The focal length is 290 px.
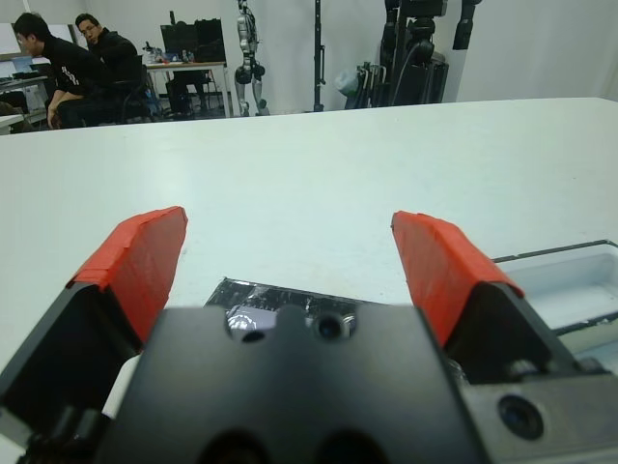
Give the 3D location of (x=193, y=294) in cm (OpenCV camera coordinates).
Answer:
(-6.0, 3.2, 18.0)

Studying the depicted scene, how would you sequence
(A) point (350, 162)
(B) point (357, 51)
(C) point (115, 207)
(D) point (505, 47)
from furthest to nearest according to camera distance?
(B) point (357, 51), (D) point (505, 47), (A) point (350, 162), (C) point (115, 207)

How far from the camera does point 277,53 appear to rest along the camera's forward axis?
2.409 metres

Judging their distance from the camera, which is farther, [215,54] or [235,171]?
[215,54]

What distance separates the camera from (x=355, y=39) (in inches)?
91.04

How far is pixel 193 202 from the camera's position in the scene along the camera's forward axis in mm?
288

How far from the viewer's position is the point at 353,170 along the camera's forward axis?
13.88 inches

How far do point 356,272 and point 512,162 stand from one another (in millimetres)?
313

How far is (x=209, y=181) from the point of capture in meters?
0.332

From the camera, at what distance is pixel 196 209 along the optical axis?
0.274 metres

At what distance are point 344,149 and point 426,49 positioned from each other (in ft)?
5.009

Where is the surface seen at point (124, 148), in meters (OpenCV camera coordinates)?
(-0.257, -0.146, 0.448)

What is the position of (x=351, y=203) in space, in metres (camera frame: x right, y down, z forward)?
(0.058, -0.038, 0.280)

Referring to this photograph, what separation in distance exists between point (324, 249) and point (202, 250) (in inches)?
3.62

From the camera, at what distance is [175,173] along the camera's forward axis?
35.6cm

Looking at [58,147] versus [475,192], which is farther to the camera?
[58,147]

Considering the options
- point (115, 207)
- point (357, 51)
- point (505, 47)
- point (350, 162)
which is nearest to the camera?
point (115, 207)

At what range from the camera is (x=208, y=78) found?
279.4 centimetres

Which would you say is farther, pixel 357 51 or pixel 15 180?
pixel 357 51

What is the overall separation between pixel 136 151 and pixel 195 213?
246 millimetres

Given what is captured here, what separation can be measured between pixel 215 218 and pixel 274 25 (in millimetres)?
2677

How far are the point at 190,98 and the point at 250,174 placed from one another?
302.4 cm

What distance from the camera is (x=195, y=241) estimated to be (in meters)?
0.229
